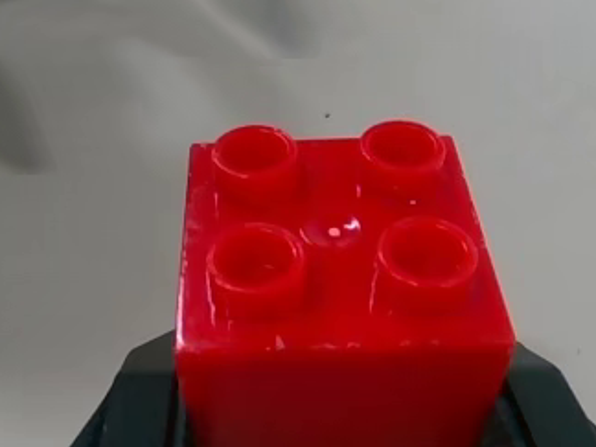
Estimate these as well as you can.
**Question:** The point at (188, 122) or the red cube @ (337, 330): which one is nearer the camera?
**Answer:** red cube @ (337, 330)

**Question:** Give me the direct distance from the point at (188, 122) to the point at (162, 35). Report lengths in cm.
**Answer:** 3.8

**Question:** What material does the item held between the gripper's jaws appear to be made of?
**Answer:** It appears to be made of glossy, hard plastic.

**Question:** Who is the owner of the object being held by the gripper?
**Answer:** The photograph does not reveal who owns the object.

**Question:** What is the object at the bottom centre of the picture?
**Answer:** It is a red toy building brick with four hollow round studs on top.

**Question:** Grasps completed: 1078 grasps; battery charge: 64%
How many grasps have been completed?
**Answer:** A total of 1078 grasps have been completed.

